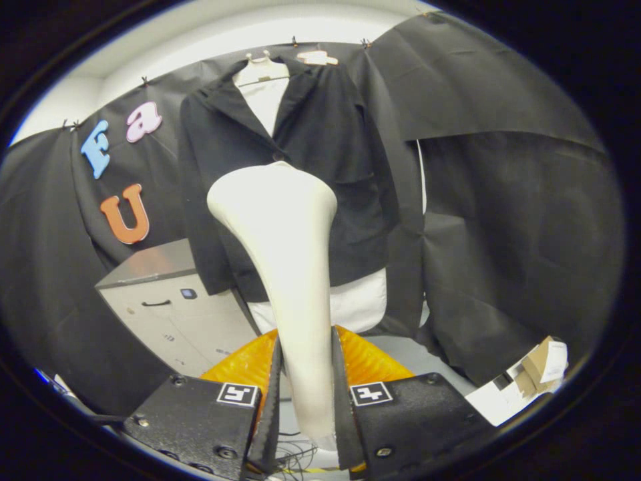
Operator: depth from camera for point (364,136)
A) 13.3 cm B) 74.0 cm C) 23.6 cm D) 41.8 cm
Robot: D) 41.8 cm
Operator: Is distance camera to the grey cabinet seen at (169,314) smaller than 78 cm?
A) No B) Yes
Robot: B) Yes
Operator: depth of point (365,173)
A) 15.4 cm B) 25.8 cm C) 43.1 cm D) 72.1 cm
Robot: C) 43.1 cm
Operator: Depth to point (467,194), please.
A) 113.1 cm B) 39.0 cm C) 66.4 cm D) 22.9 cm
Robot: C) 66.4 cm
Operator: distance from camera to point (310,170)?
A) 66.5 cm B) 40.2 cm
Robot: B) 40.2 cm
